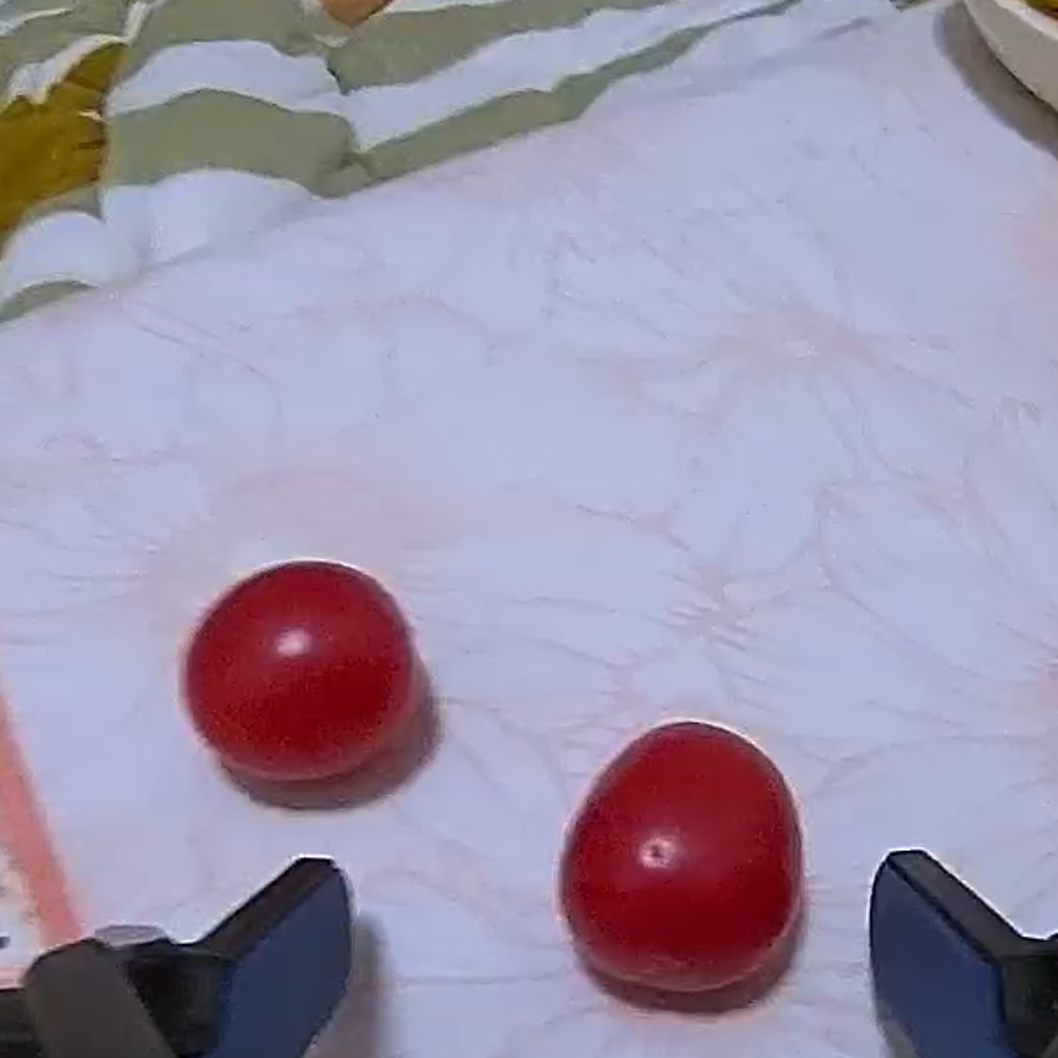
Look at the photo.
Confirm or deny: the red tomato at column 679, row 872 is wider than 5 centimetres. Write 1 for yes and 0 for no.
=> 0
